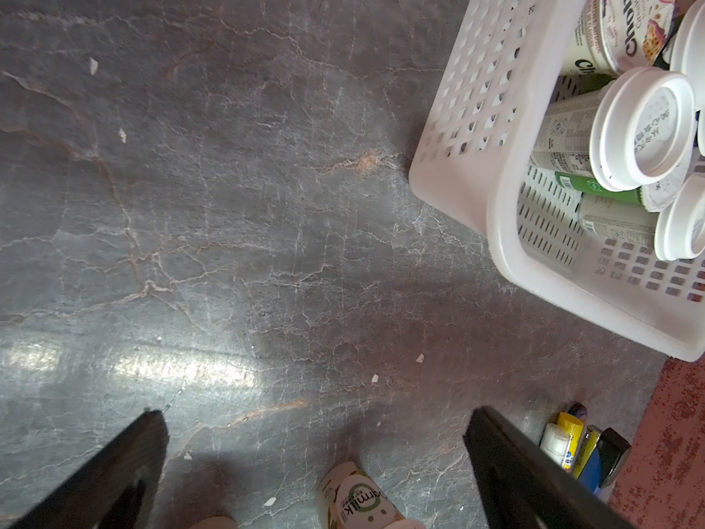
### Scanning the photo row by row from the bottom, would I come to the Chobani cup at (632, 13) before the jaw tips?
no

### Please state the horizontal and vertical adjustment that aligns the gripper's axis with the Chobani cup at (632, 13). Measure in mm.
right: 207mm, then up: 121mm

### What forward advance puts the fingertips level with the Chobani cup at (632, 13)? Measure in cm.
18.7cm

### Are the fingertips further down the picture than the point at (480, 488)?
no

